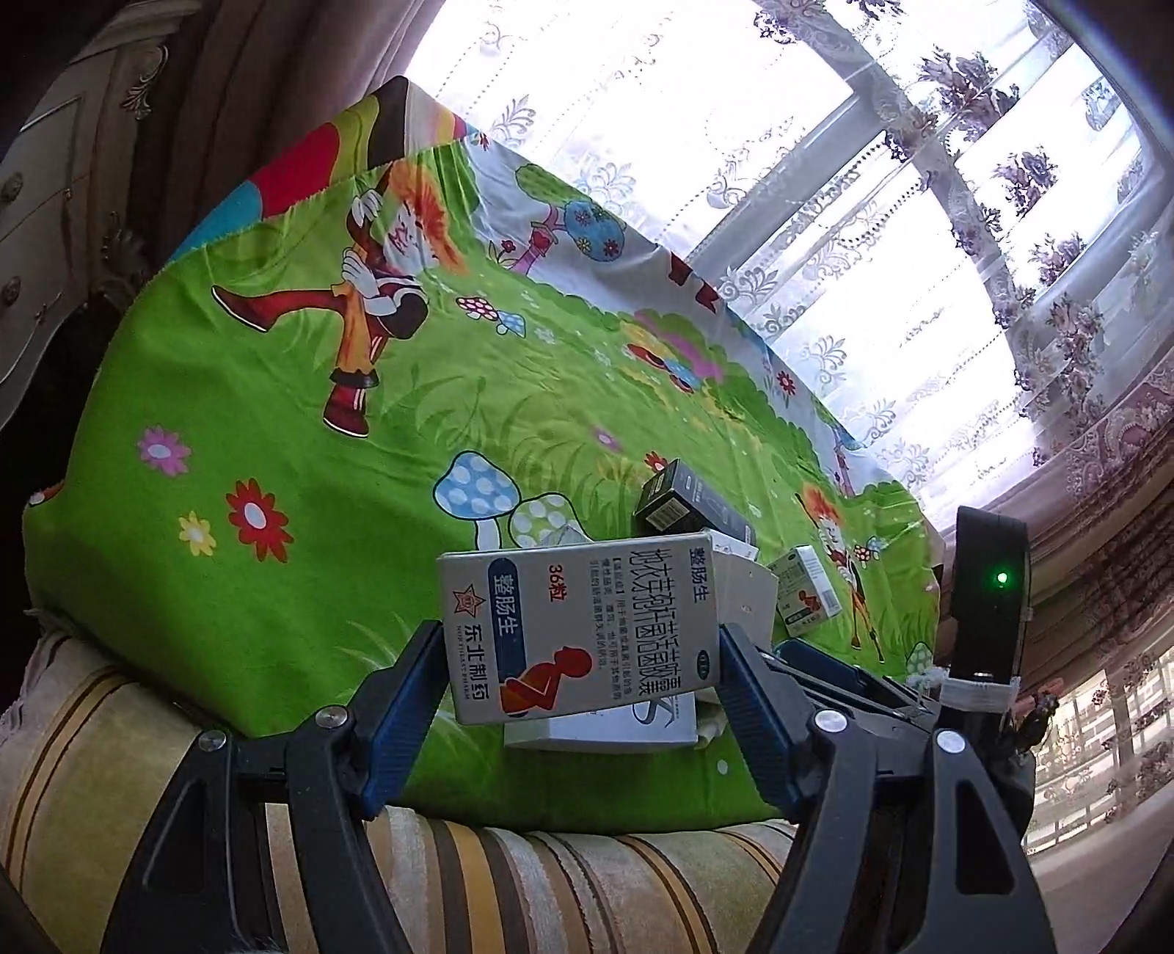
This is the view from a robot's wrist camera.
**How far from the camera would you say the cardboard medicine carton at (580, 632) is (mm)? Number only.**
101

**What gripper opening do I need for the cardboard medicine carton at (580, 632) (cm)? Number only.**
4.0

